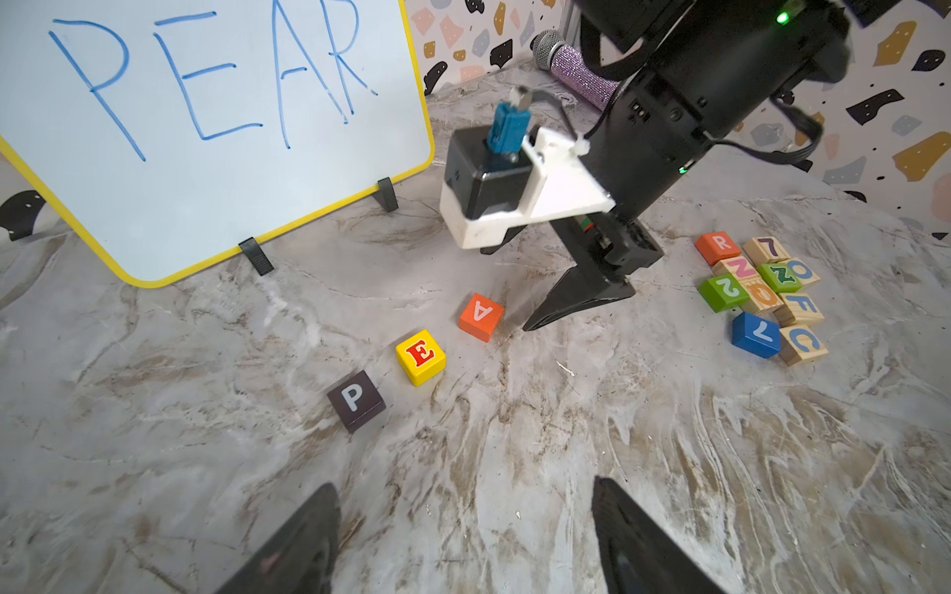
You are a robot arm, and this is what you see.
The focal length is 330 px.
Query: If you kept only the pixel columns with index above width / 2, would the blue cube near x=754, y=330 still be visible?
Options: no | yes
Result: yes
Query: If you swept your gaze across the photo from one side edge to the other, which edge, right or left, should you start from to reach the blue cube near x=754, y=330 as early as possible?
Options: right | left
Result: right
